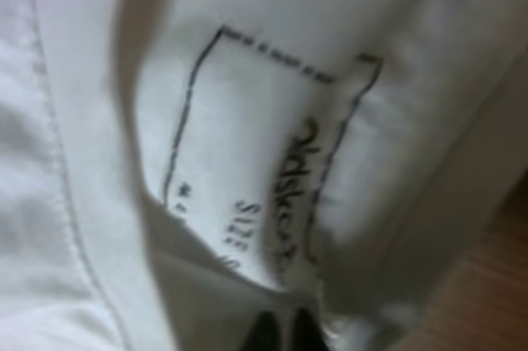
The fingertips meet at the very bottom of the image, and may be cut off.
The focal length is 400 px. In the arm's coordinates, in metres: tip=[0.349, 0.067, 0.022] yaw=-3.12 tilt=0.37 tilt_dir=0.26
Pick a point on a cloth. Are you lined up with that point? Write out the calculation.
Cloth: at (205, 148)
Going straight down, the gripper lands at: (309, 288)
Error right in the image ≈ -0.028 m
Error up in the image ≈ 0.038 m
Image right, in the arm's axes = (cos(yaw), sin(yaw)) = (cos(-3.12), sin(-3.12)) = (-1.000, -0.022)
Image up, in the arm's axes = (-sin(yaw), cos(yaw)) = (0.022, -1.000)
Move = error right × image right + error up × image up = -0.028 × (-1.000, -0.022) + 0.038 × (0.022, -1.000) = (0.029, -0.037) m
Goal = tip + move = (0.349, 0.067) + (0.029, -0.037) = (0.378, 0.030) m
Distance to move = √(0.029² + (-0.037)²) = 0.047 m
Lined up (within 0.02 m)? 0.047 ≥ 0.02, so no
